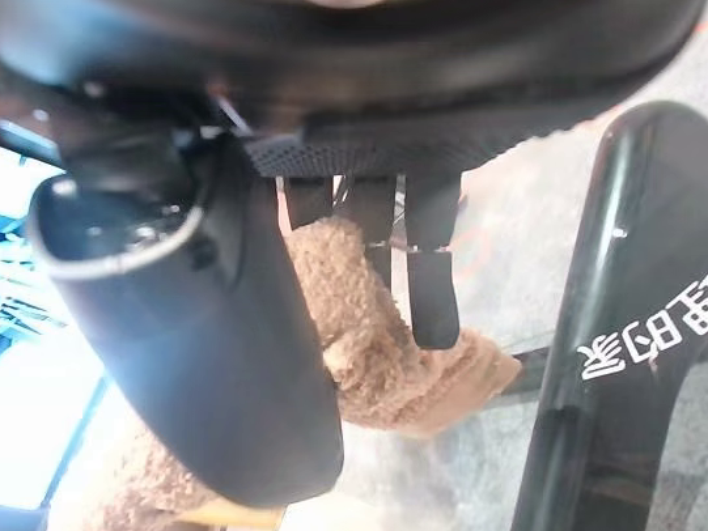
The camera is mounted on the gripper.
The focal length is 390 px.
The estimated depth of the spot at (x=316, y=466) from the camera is 8.4 centimeters.
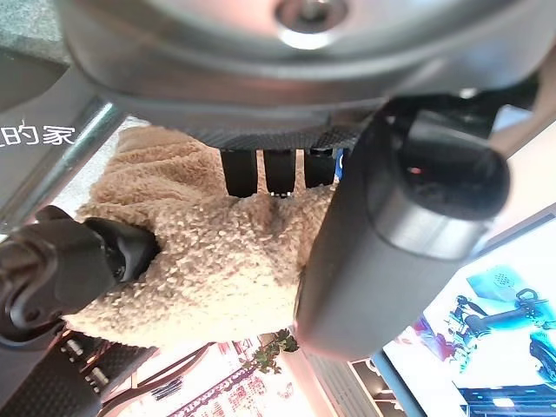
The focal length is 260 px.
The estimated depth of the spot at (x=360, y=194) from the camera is 6.1 centimeters.
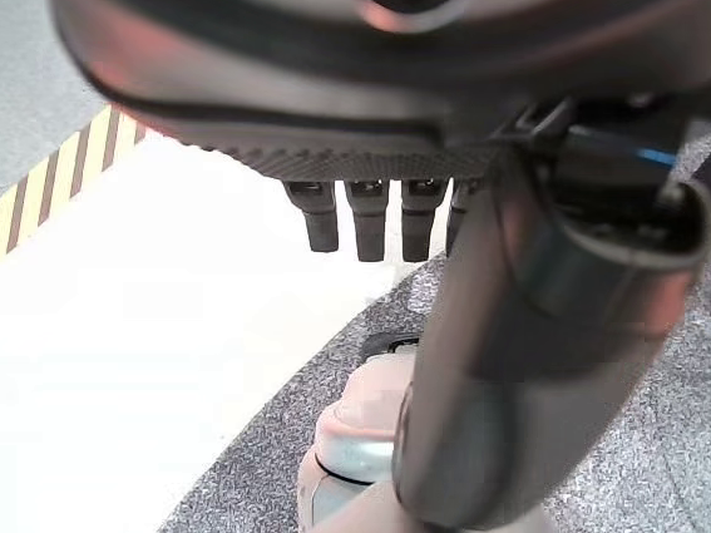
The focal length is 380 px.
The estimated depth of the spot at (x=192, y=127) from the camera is 6.5 centimeters.
